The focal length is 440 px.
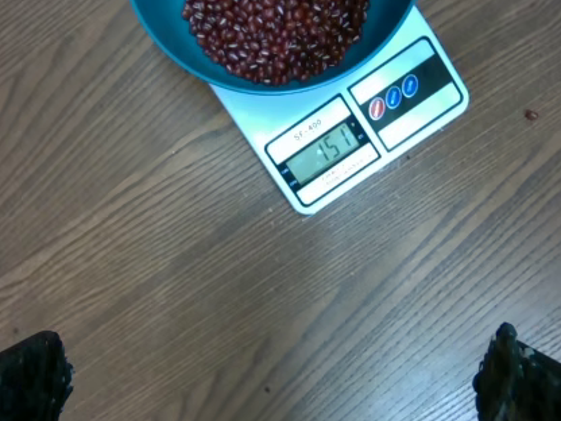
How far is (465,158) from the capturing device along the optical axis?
335 millimetres

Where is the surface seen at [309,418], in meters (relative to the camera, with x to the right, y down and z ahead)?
(0.023, 0.166, 0.351)

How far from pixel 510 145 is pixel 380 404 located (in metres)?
0.226

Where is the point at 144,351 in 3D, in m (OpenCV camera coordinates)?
(-0.109, 0.113, 0.353)

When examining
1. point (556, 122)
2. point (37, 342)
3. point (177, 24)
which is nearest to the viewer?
point (37, 342)

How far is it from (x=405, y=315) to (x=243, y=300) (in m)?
0.127

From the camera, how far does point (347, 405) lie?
0.350 meters

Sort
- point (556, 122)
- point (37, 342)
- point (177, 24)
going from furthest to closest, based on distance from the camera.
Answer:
point (556, 122), point (177, 24), point (37, 342)

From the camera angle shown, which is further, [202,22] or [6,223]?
[6,223]

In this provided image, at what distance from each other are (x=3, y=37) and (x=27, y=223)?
149 mm

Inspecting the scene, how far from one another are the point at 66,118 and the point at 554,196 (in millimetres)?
386

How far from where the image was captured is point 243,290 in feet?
1.139

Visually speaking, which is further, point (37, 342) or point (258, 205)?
point (258, 205)

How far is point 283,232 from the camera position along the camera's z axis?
0.343m

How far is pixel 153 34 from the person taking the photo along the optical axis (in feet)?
0.774

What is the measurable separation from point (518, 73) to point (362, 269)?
0.628ft

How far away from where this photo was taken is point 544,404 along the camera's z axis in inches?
3.07

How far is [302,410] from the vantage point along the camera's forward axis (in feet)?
1.152

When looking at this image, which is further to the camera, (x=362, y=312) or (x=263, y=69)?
(x=362, y=312)

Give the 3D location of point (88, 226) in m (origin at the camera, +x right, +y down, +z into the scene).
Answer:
(-0.153, 0.012, 0.349)

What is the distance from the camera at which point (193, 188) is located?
13.54 inches

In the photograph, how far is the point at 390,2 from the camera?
26.6 centimetres

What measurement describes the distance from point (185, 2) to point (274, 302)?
8.95 inches
